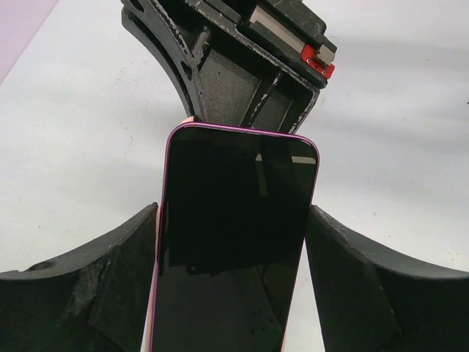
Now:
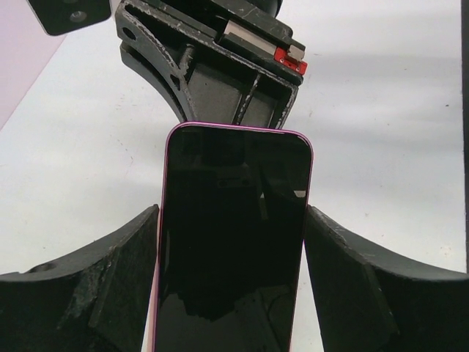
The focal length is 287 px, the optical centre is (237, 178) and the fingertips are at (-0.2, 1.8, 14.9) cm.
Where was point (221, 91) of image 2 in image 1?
[235, 82]
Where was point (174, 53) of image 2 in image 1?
[187, 36]
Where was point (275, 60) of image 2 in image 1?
[301, 60]
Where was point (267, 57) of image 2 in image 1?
[294, 56]
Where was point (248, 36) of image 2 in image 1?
[275, 27]
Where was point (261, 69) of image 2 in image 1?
[284, 66]
